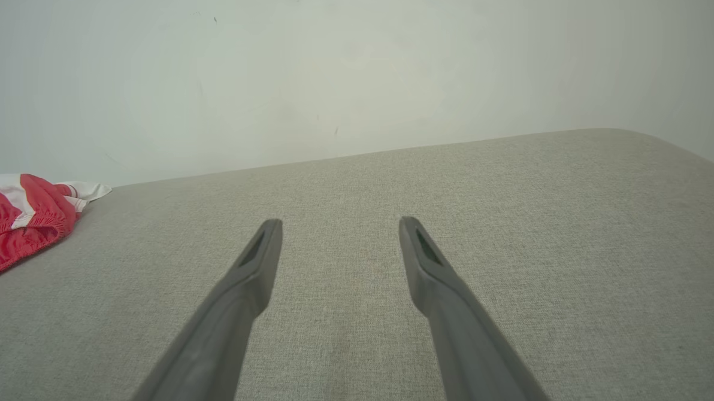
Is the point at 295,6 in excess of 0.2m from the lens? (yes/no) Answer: yes
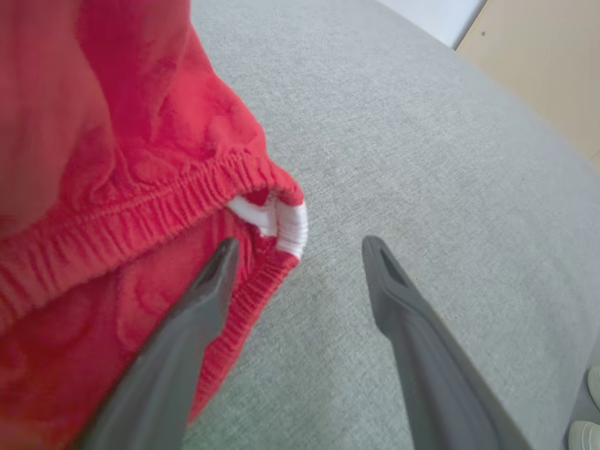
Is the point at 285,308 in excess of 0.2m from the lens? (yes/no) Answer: no
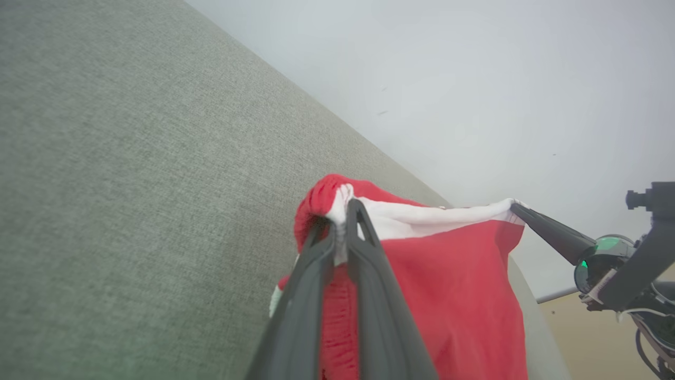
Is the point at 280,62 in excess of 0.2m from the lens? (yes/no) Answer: yes
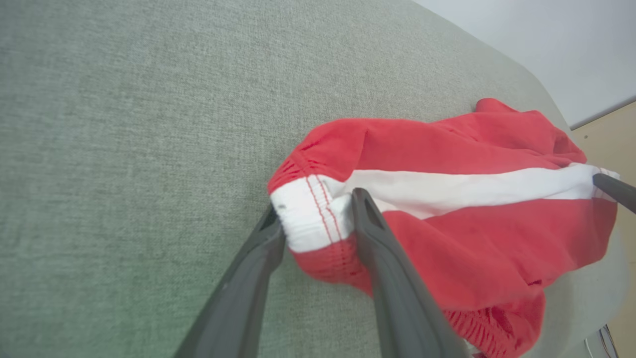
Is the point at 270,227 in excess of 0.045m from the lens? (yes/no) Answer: yes
